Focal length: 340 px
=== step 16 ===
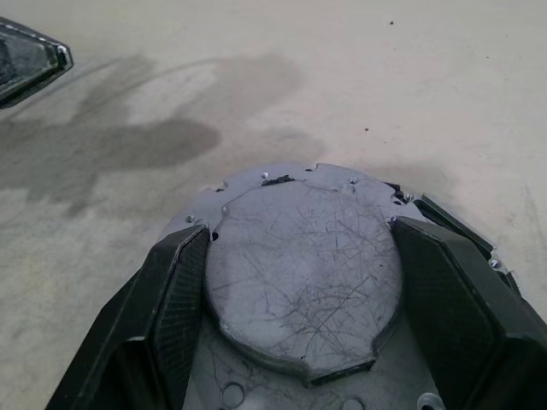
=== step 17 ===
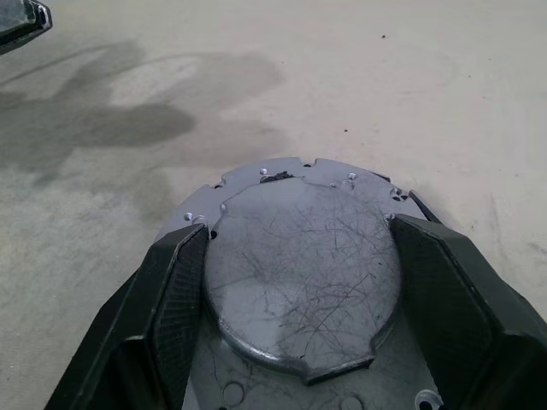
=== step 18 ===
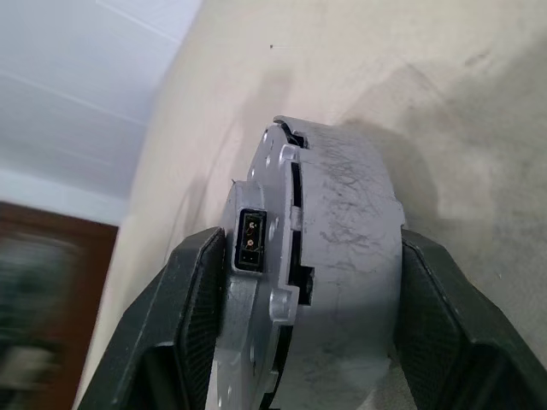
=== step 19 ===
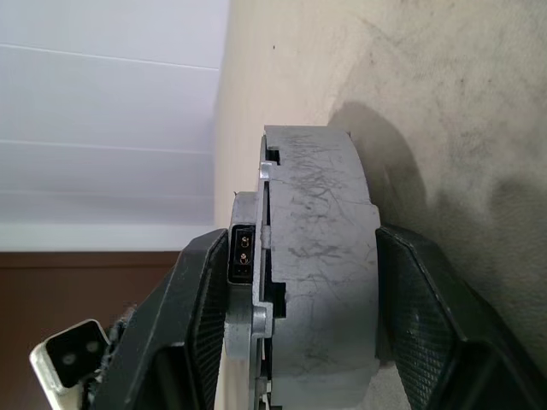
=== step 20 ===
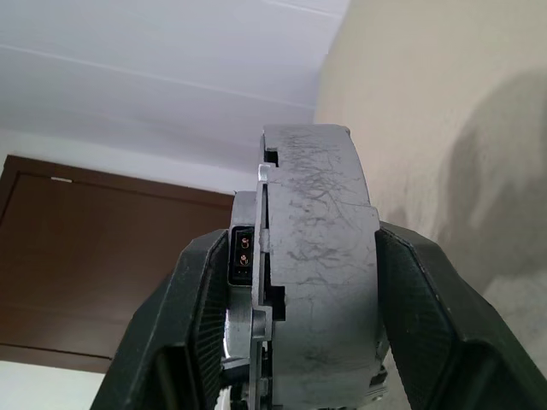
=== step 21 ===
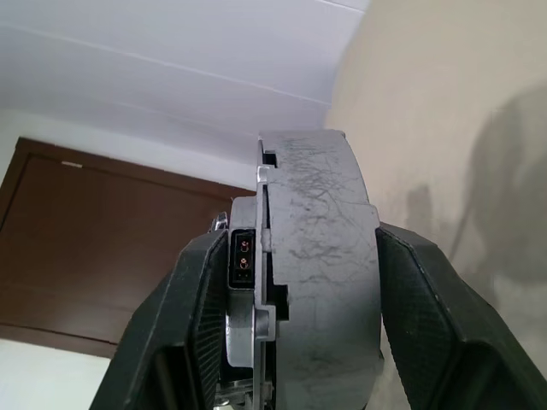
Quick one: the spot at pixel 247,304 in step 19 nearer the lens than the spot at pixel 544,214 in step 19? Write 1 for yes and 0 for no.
0
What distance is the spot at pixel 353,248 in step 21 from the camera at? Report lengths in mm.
87
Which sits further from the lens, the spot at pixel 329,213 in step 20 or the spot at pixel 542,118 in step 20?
spot at pixel 542,118 in step 20
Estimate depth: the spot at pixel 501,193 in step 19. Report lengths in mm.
69
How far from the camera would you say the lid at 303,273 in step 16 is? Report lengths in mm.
92
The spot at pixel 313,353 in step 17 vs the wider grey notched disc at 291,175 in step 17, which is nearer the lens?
spot at pixel 313,353 in step 17
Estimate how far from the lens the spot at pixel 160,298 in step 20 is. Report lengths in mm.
67
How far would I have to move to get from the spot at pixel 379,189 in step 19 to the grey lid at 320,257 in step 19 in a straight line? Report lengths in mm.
43
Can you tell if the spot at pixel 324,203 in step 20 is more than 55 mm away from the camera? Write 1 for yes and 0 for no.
1
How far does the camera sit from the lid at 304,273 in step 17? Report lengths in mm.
92
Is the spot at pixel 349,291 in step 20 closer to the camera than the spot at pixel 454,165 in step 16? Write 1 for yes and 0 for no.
1
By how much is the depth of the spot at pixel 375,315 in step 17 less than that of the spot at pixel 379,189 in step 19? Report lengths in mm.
26
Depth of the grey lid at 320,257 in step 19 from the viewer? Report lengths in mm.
78
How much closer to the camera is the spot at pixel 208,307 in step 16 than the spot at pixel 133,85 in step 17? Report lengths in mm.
135
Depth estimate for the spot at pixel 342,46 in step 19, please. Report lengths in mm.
139
